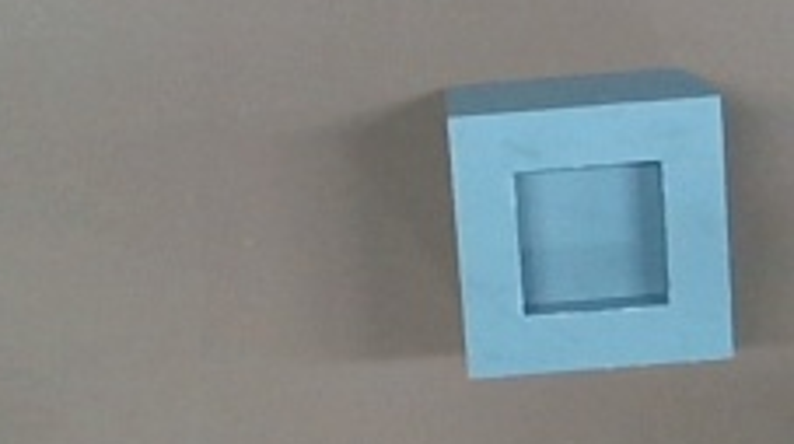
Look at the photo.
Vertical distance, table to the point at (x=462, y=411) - 0.0 in
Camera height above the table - 20.4 in
